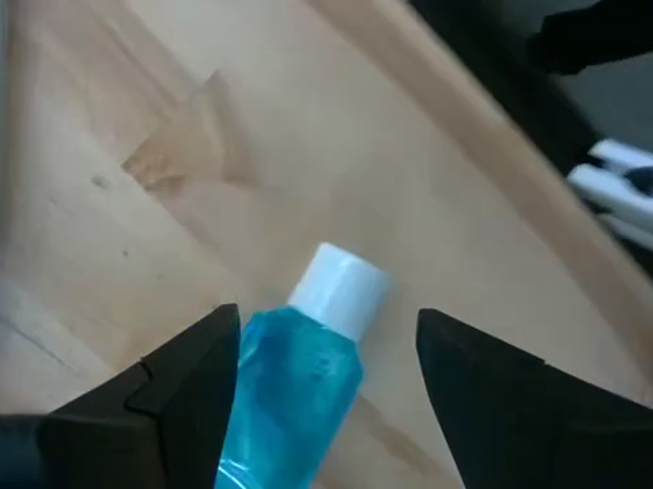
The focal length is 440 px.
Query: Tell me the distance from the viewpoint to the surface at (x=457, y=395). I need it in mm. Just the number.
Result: 88
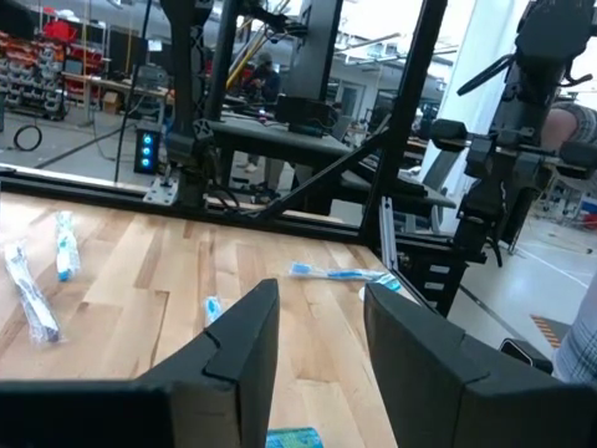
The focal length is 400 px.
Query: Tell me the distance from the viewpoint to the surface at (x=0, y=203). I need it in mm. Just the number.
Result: 497
